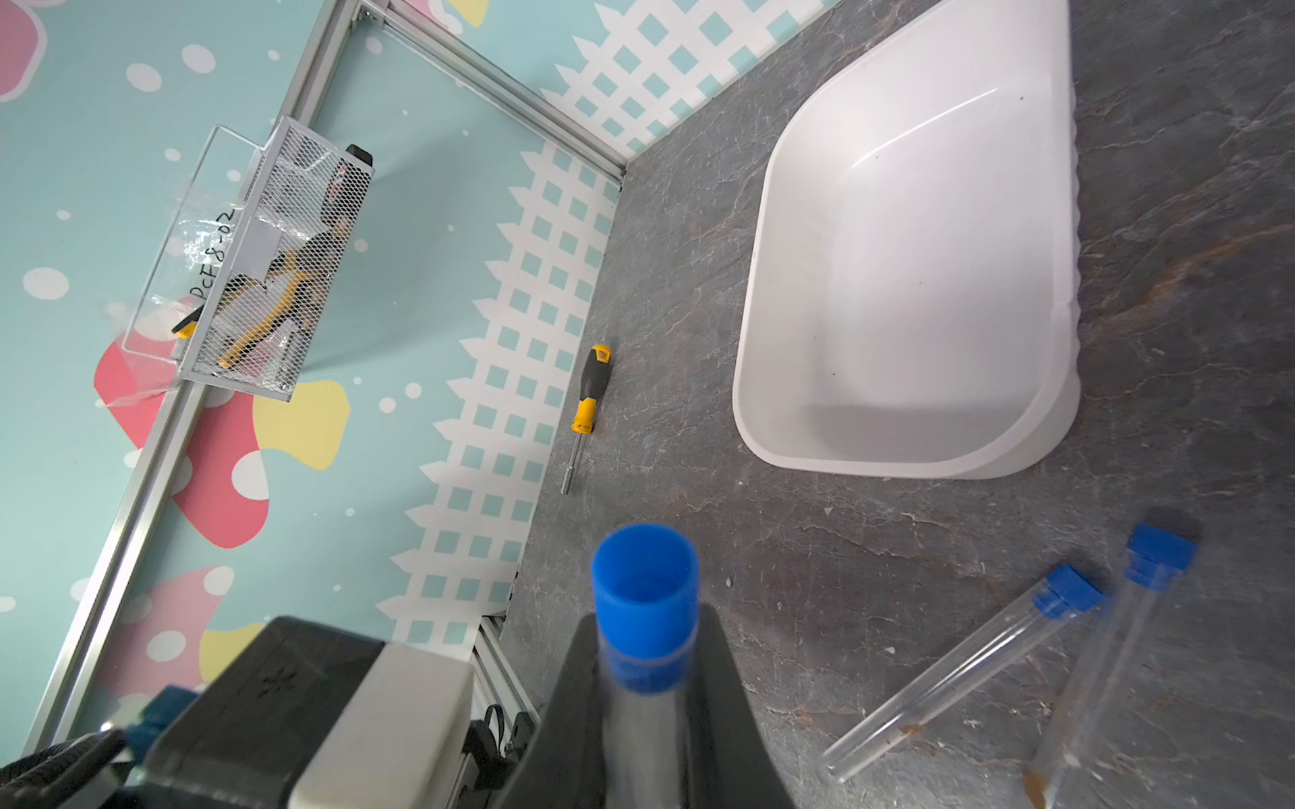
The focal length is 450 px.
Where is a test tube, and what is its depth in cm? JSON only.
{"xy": [1063, 596], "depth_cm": 18.8}
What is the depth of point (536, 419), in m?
0.741
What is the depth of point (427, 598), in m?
0.653
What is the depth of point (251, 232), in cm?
42.5
